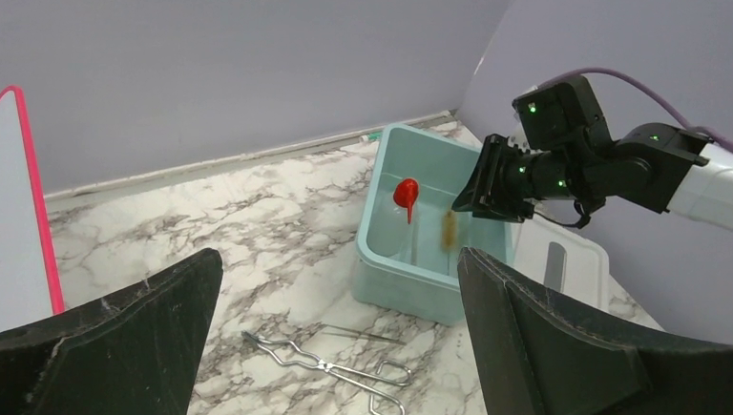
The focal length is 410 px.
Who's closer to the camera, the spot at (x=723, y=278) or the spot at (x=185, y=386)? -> spot at (x=185, y=386)
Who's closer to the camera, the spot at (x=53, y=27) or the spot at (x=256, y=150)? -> spot at (x=53, y=27)
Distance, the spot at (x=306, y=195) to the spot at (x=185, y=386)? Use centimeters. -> 62.9
